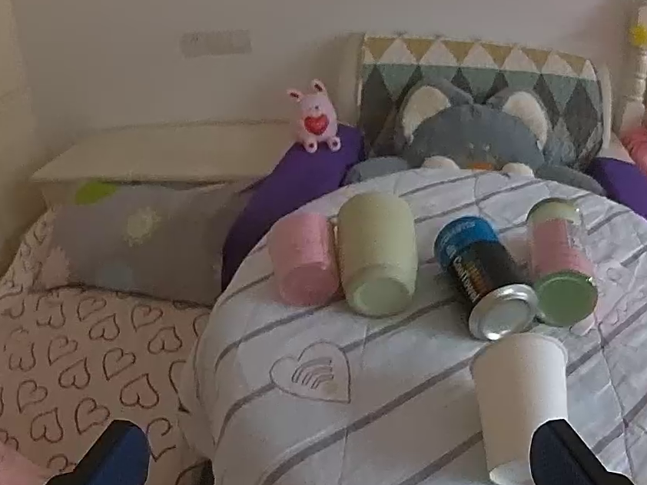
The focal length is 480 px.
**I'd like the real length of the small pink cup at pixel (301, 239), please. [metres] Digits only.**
0.089

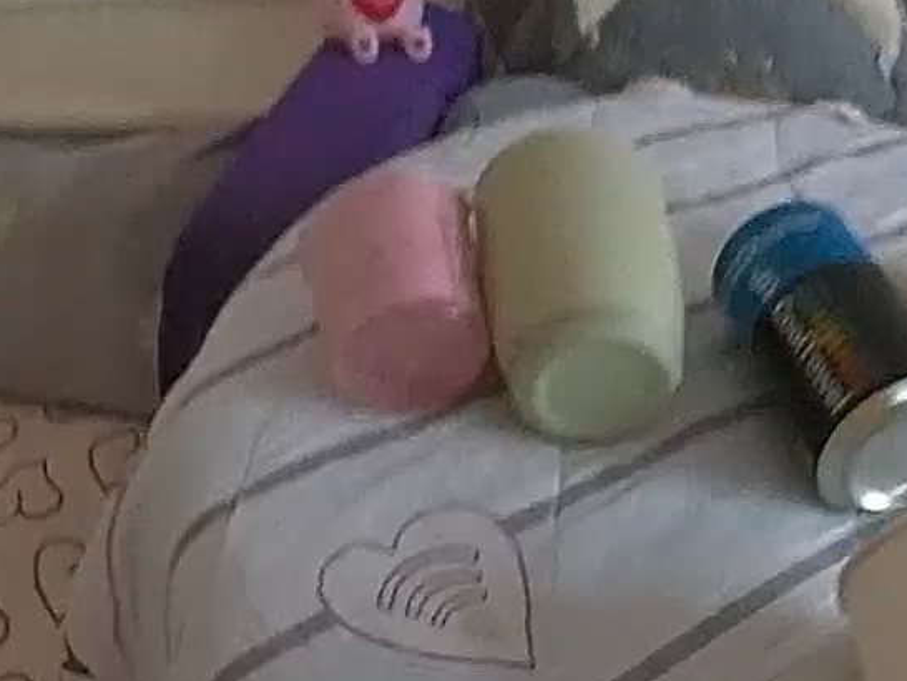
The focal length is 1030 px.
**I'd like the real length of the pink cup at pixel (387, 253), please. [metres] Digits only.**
0.090

